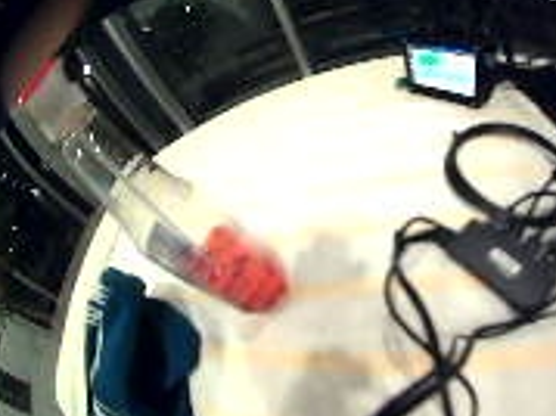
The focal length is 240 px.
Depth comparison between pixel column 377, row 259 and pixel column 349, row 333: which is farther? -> Pixel column 377, row 259.
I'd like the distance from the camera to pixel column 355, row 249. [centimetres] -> 21.0 centimetres.
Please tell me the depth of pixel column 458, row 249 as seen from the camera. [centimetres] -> 14.7 centimetres.
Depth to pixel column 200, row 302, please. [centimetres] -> 27.9 centimetres.
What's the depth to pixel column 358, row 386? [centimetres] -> 13.6 centimetres.
